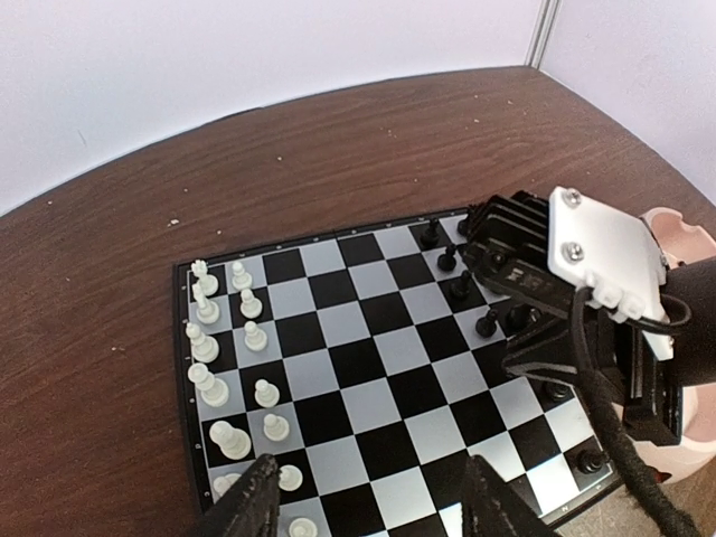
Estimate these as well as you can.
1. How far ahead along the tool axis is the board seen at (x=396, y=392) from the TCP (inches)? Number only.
4.9
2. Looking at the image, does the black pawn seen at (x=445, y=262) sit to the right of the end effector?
yes
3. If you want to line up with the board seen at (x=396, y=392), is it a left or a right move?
right
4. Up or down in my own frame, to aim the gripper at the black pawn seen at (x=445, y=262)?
down
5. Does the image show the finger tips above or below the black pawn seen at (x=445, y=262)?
below
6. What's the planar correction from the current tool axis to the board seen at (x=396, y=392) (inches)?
right: 0.6, then down: 3.1
